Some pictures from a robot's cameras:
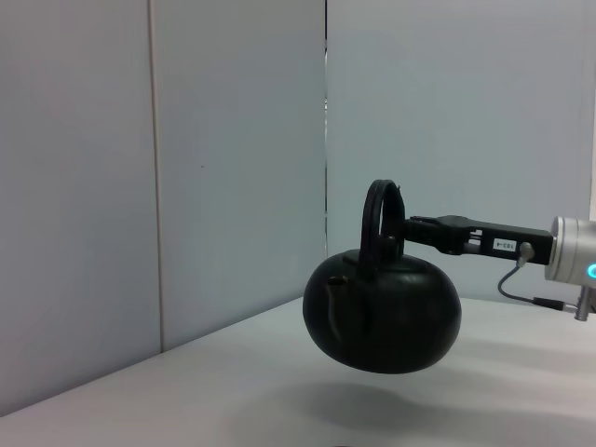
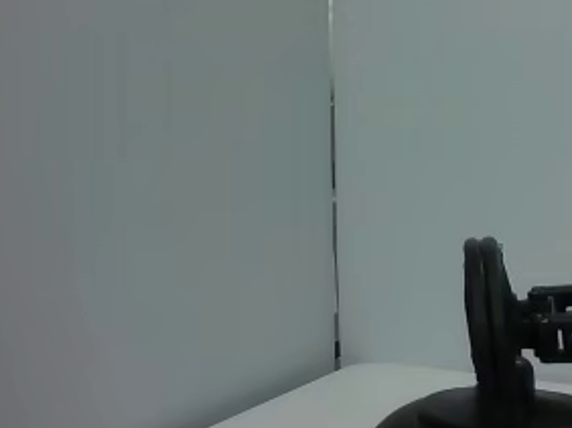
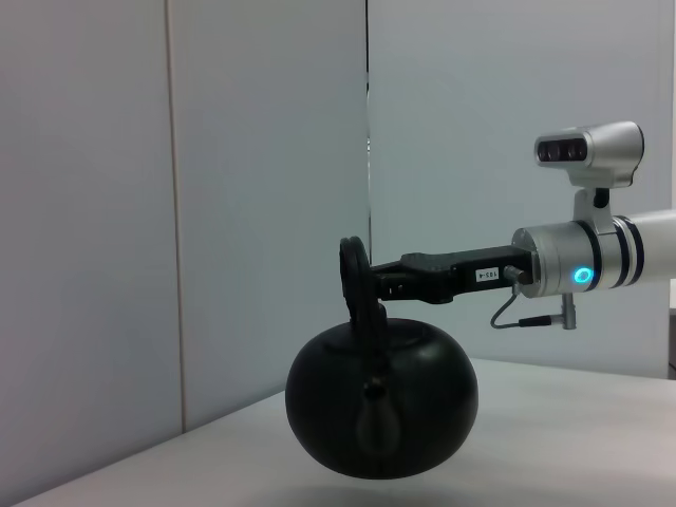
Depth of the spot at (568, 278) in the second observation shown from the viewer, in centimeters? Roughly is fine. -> Approx. 88 cm
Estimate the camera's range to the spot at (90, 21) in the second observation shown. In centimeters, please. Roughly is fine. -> Approx. 69 cm
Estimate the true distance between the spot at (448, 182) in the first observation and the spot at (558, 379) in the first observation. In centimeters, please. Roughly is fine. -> Approx. 37 cm
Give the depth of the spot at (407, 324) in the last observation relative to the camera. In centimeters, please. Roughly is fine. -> Approx. 44 cm
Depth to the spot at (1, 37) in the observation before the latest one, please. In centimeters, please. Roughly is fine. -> Approx. 63 cm
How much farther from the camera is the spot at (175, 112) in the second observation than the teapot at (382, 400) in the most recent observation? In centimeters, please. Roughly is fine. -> 37 cm
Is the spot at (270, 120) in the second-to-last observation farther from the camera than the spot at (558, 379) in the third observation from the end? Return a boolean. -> True
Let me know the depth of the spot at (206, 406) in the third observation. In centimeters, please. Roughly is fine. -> Approx. 67 cm
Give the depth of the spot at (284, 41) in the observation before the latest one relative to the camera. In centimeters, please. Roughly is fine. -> Approx. 88 cm
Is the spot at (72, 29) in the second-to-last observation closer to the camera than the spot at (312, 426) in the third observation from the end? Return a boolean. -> False
